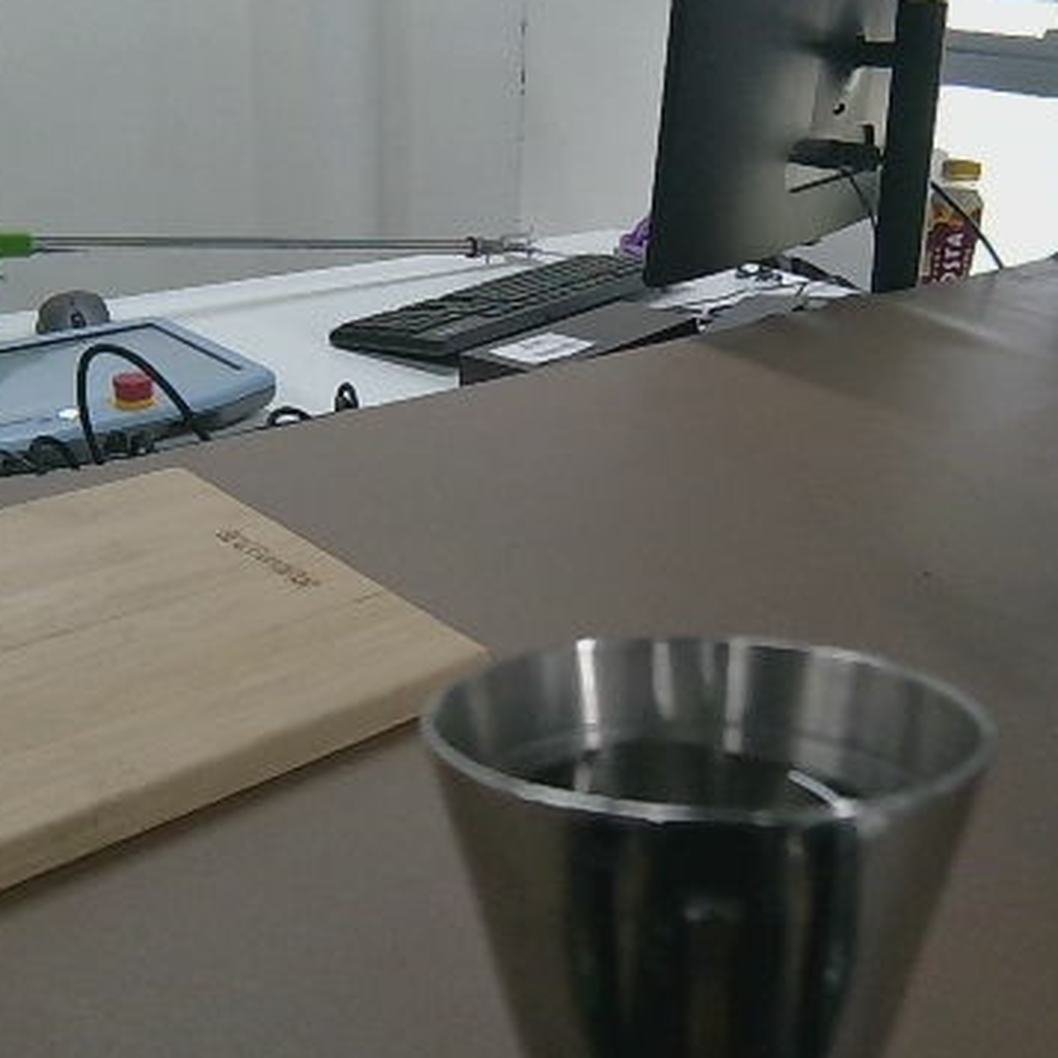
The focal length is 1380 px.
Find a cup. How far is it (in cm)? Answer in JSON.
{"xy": [706, 831], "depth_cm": 10.0}
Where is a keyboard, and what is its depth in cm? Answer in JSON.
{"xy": [517, 303], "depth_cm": 137.5}
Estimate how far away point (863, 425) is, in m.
0.836
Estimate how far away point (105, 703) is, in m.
0.469
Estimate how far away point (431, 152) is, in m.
2.635
